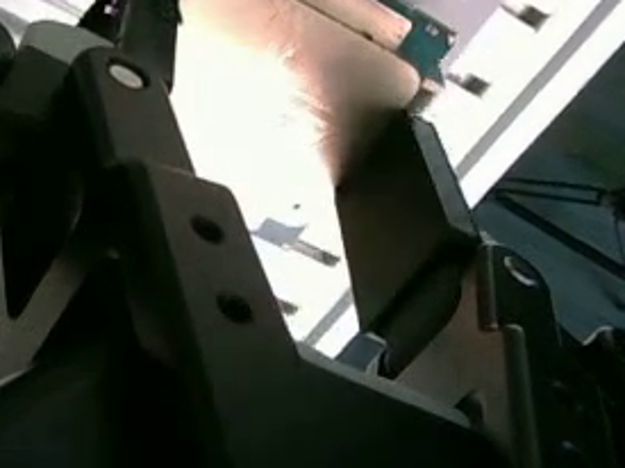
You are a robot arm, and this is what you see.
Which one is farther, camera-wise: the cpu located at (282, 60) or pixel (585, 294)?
That's pixel (585, 294).
